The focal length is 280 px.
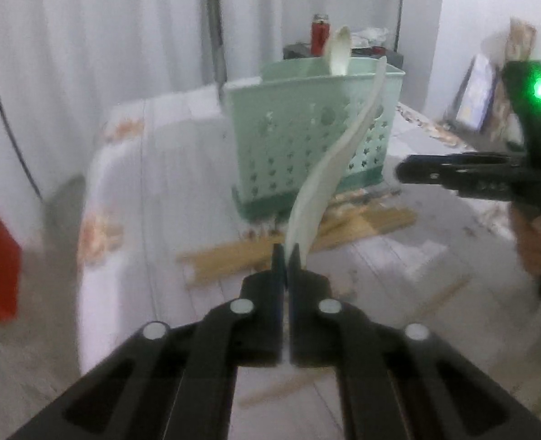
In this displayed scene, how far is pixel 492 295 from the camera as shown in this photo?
0.206m

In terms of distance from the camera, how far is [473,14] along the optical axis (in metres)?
0.930

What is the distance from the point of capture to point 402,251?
258mm

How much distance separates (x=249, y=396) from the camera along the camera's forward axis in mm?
174

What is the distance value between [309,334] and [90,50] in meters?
1.190

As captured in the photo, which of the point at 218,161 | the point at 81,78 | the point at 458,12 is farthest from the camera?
the point at 458,12

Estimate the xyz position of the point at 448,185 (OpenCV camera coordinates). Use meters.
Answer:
(0.134, -0.023, 0.178)

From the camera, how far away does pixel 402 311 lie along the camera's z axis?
0.214 metres

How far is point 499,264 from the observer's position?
0.228 metres

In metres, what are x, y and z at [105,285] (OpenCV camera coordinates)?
(-0.164, 0.070, 0.238)

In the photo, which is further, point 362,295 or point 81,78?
point 81,78

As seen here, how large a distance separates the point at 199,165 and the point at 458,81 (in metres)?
1.697

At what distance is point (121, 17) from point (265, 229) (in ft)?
3.381

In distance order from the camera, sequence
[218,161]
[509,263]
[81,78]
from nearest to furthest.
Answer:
[509,263] → [218,161] → [81,78]

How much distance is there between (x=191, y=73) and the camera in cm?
100.5

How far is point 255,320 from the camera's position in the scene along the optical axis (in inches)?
3.25

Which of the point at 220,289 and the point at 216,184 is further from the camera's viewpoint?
the point at 216,184

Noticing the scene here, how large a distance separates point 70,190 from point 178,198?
3.841ft

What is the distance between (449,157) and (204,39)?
1078 millimetres

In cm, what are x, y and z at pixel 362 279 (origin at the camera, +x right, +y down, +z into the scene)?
(8.3, 5.6, 24.1)

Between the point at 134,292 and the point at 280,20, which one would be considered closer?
the point at 134,292

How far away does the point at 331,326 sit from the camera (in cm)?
7.8

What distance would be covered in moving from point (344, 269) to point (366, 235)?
0.049 m
